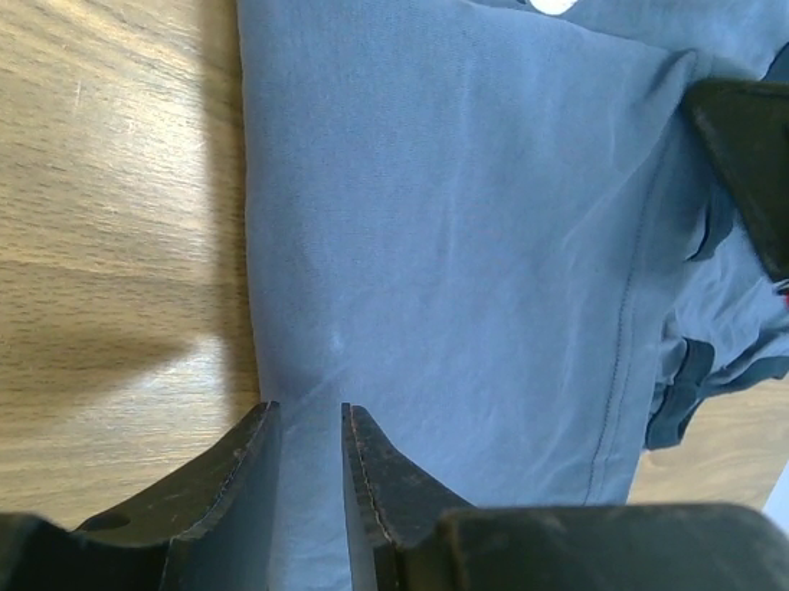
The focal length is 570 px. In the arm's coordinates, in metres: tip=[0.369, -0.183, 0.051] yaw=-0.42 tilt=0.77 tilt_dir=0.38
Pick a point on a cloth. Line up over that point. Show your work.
Cloth: pixel (483, 197)
Spot straight below the gripper: (255, 375)
Gap right in the image ≈ 0.085 m
Gap up in the image ≈ 0.049 m
Image right, in the arm's axes = (cos(yaw), sin(yaw)) = (cos(-0.42), sin(-0.42)) = (0.913, -0.408)
Image up, in the arm's axes = (-sin(yaw), cos(yaw)) = (0.408, 0.913)
Move = gap right · image right + gap up · image up = 0.085 · (0.913, -0.408) + 0.049 · (0.408, 0.913) = (0.098, 0.010) m
New position = tip + move = (0.369, -0.183) + (0.098, 0.010) = (0.467, -0.173) m
Distance to move = √(0.098² + 0.010²) = 0.099 m
Lined up before moving (within 0.02 m)? 0.099 ≥ 0.02, so no
